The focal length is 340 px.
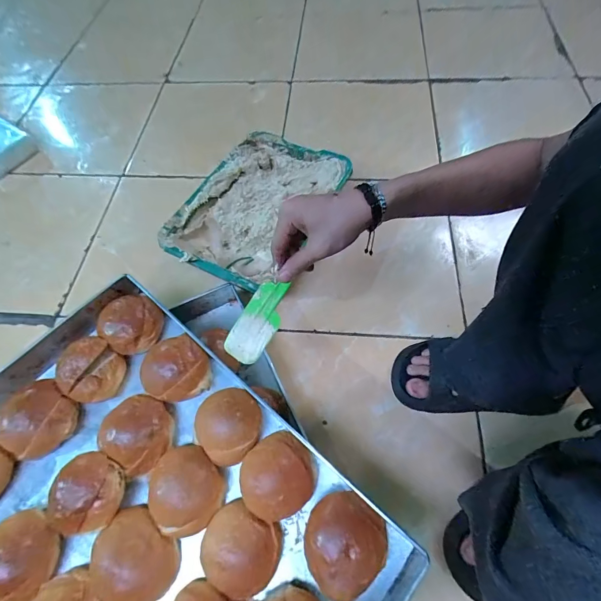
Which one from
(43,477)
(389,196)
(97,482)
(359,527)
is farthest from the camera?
(43,477)

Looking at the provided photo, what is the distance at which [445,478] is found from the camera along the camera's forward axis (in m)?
0.529

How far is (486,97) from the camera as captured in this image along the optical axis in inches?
36.34

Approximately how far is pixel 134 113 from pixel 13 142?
32.9 centimetres

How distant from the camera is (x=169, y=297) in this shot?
2.321 ft

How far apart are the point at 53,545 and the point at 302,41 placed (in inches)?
54.17

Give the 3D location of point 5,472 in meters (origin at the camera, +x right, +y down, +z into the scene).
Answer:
(-0.421, 0.245, 0.488)

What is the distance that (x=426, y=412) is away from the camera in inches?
22.24

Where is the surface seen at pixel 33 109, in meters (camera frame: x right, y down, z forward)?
(-0.975, -0.697, 1.248)

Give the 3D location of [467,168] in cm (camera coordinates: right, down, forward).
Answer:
(18.4, -14.5, 37.6)

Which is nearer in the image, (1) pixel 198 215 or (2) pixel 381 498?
(2) pixel 381 498

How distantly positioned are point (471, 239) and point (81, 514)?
806 mm

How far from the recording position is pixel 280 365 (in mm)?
616

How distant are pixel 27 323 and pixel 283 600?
67.6cm

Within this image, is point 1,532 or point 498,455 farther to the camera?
point 498,455

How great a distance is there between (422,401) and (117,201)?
755 millimetres

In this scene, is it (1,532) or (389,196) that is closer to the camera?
(389,196)

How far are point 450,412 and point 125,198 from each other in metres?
0.792

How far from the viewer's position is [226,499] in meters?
0.474

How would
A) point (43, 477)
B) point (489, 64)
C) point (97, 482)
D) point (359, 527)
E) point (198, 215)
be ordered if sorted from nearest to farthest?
1. point (359, 527)
2. point (97, 482)
3. point (43, 477)
4. point (198, 215)
5. point (489, 64)

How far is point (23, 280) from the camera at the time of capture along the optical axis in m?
0.741

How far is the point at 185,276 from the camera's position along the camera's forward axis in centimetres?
71.0

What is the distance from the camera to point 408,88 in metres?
0.994
